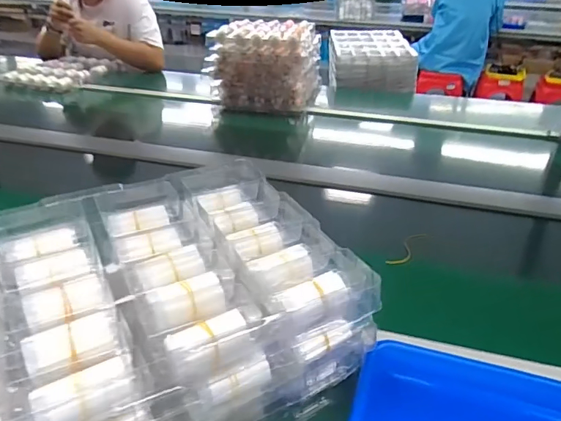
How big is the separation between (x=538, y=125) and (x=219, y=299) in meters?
1.31

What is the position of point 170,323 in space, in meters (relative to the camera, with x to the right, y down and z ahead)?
(-0.095, 0.097, 0.402)

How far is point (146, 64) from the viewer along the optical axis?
6.247ft

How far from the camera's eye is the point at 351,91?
1808mm

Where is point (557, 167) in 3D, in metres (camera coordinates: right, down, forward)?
(0.799, -0.124, 1.345)

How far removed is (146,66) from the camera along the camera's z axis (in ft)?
6.25

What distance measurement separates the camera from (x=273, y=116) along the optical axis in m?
1.48

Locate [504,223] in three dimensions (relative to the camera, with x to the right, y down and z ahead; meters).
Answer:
(0.760, 0.043, 1.579)

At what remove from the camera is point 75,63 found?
1.87m

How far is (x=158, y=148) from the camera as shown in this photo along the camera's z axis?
88.58 inches

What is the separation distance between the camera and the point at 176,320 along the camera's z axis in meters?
0.40

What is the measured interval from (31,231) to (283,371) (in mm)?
302

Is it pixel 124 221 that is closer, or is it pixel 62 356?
pixel 62 356

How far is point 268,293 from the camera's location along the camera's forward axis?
44.3 centimetres

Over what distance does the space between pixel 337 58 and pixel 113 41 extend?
859mm

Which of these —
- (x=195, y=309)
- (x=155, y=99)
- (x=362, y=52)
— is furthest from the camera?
(x=155, y=99)

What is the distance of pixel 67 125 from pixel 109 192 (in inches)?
67.30

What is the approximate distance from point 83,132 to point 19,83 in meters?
0.42

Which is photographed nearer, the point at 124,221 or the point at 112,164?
the point at 124,221

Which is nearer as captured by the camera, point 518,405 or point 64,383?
point 64,383

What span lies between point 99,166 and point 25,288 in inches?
74.01

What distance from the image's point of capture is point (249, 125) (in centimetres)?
150.9

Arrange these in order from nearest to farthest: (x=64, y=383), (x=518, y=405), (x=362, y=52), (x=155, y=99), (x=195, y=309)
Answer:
1. (x=64, y=383)
2. (x=195, y=309)
3. (x=518, y=405)
4. (x=362, y=52)
5. (x=155, y=99)
